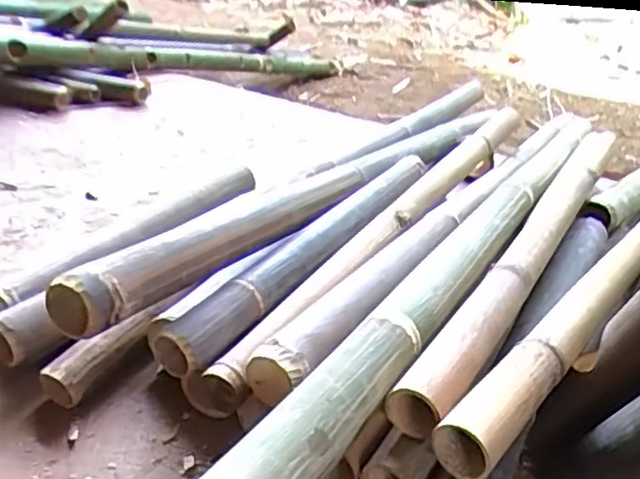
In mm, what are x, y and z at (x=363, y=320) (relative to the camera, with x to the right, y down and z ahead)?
(47, 88, 690)

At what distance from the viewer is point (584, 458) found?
2.126 ft

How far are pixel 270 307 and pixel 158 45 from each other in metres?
1.190

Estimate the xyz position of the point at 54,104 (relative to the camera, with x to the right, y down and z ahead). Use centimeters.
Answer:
(-60.8, -30.9, 145.2)

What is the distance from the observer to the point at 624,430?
606 mm

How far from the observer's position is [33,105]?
4.878 feet

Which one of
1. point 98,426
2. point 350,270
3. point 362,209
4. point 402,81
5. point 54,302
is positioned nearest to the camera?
point 54,302

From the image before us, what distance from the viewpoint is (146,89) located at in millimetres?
1541

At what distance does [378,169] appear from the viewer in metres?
1.104

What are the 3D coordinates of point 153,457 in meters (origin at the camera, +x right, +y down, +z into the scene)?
(-0.185, 0.243, 0.706)

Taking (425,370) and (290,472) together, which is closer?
(290,472)

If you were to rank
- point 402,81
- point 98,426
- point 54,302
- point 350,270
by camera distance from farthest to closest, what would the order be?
1. point 402,81
2. point 350,270
3. point 98,426
4. point 54,302

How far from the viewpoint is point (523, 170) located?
1247mm

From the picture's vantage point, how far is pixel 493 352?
2.204 ft

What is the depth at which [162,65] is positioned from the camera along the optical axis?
1872 millimetres

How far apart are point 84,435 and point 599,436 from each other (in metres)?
0.554

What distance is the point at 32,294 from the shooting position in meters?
0.799

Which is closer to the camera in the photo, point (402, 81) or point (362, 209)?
point (362, 209)

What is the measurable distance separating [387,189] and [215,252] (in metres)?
0.384

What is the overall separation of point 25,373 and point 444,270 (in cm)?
53.3

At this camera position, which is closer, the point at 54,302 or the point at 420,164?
the point at 54,302

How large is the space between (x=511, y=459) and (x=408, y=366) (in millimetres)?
128

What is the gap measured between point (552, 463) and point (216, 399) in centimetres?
37.5
